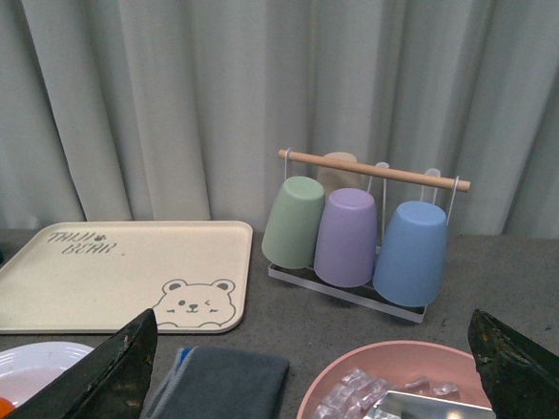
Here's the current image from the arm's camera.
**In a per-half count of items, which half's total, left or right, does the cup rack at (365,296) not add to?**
Left

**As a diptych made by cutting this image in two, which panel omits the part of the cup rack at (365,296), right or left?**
Left

